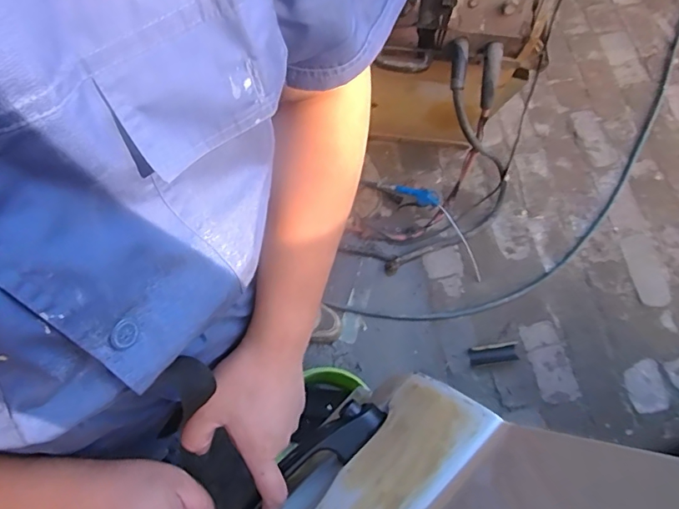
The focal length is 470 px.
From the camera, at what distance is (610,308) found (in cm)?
142.7

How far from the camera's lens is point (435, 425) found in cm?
38.7

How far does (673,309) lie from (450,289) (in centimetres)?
63.1

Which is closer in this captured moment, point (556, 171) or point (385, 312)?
point (385, 312)

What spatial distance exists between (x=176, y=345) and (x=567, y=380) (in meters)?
1.321

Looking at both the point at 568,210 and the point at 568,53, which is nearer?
the point at 568,210

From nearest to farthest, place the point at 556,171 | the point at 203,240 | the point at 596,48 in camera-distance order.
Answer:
1. the point at 203,240
2. the point at 556,171
3. the point at 596,48

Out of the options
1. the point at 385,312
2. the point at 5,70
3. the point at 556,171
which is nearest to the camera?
the point at 5,70

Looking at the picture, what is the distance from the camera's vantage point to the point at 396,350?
4.479 ft

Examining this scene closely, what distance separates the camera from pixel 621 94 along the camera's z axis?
1.671 meters

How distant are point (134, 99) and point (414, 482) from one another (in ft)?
1.051

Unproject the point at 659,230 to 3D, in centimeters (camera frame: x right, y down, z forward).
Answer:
(97.7, -7.7, 150.9)

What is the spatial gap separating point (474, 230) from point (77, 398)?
4.521 ft

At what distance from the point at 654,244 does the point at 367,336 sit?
0.925m

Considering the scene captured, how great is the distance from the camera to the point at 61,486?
1.109ft

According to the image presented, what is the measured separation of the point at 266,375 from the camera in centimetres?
39.6

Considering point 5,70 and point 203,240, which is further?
point 203,240

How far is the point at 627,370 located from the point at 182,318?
4.688ft

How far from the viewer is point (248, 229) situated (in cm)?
28.9

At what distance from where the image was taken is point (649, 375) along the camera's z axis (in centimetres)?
135.0

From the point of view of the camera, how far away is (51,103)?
164mm

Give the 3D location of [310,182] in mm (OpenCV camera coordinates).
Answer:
(-24, -60, 384)

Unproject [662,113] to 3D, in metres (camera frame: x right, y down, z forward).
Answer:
(1.096, -0.485, 1.655)
